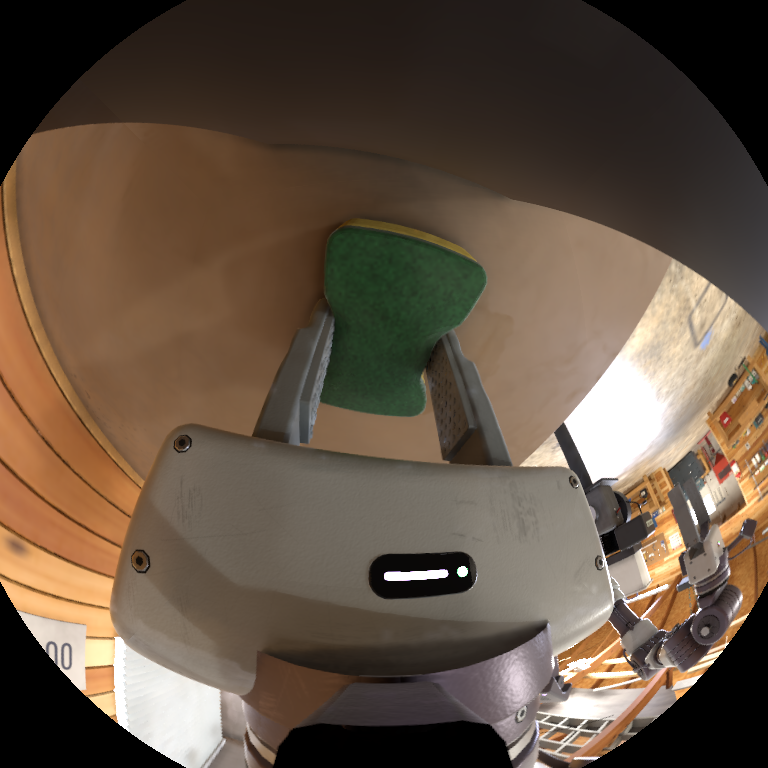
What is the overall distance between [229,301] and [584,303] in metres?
0.223

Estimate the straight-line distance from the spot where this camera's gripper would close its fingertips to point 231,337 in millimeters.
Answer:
98

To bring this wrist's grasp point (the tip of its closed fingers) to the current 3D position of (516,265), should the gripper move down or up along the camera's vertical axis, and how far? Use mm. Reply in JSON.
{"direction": "up", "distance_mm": 28}

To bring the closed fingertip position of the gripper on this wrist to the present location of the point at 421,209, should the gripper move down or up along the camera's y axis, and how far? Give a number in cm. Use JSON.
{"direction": "up", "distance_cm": 4.5}

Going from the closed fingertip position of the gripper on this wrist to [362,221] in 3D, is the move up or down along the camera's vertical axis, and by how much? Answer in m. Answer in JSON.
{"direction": "up", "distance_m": 0.032}

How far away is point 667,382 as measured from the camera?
144.6 cm

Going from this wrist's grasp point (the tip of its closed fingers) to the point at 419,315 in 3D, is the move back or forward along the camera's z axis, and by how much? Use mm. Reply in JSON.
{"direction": "back", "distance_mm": 36}

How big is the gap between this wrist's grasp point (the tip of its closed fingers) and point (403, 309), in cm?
3.9

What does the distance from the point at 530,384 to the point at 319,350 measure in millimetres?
163

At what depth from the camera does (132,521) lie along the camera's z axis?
0.083 feet

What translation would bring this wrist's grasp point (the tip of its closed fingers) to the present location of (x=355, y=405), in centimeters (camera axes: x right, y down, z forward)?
(-1.5, 4.8, 0.1)

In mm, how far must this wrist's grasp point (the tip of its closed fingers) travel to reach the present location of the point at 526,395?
131

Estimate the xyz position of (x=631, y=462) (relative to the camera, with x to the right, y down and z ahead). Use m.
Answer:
(3.855, 1.223, 2.609)

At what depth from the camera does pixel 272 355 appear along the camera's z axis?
0.157 meters

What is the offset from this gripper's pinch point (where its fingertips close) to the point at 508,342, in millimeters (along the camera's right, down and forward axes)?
(80, 10, 11)

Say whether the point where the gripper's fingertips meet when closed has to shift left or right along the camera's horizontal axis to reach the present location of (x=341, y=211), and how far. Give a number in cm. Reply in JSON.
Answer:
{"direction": "left", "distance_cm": 1.9}

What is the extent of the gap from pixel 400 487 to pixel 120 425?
0.402 meters

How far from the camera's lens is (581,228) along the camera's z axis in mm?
98

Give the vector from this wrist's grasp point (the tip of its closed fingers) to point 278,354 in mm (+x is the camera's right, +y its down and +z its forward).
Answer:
(-67, 18, 15)

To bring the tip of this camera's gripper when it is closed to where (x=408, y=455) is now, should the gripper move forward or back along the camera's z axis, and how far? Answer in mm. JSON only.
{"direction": "forward", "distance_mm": 97}
